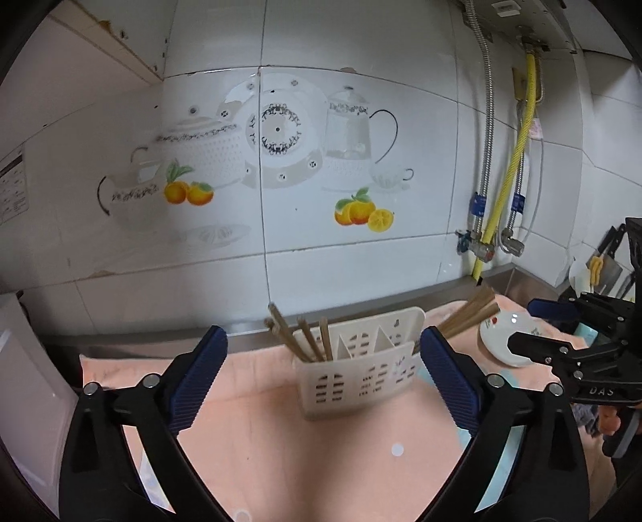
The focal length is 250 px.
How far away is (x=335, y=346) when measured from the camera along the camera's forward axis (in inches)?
13.05

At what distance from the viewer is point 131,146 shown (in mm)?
212

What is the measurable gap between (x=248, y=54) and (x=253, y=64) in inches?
0.70

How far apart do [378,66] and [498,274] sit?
544 mm

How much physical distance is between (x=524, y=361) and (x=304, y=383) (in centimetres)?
45.3

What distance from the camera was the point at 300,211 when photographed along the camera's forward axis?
0.324m

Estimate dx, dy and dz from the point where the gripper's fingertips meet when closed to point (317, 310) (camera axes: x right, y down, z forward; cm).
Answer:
(-0.8, 4.8, 26.7)

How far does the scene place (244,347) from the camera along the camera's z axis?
345 mm

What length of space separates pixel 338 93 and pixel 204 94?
0.170 metres

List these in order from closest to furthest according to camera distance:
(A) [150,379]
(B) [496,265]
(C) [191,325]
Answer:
(A) [150,379]
(C) [191,325]
(B) [496,265]

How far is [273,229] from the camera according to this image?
1.059 feet

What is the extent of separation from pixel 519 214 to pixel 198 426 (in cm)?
83.7

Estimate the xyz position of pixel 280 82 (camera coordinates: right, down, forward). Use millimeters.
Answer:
(-52, -217, 244)

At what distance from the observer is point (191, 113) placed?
0.226 m

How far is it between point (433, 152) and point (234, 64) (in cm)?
32.4

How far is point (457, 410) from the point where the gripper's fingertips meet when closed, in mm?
82

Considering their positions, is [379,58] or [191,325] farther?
[191,325]

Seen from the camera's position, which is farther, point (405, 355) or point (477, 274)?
point (477, 274)

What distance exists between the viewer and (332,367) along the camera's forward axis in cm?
26.8

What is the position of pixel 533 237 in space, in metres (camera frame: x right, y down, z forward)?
(0.565, -0.060, 0.485)

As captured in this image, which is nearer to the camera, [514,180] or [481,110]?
[481,110]

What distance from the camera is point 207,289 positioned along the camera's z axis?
325 mm

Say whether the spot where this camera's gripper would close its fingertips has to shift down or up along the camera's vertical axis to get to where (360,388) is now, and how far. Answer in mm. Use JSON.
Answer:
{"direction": "down", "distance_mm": 141}

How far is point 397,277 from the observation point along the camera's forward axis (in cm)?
42.8

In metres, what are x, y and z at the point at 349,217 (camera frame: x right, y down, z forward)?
(0.038, -0.061, 0.351)

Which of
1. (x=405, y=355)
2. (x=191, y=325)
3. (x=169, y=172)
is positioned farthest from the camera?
(x=191, y=325)

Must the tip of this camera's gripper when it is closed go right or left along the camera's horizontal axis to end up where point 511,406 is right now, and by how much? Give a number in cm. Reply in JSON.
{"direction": "right", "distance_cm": 6.0}
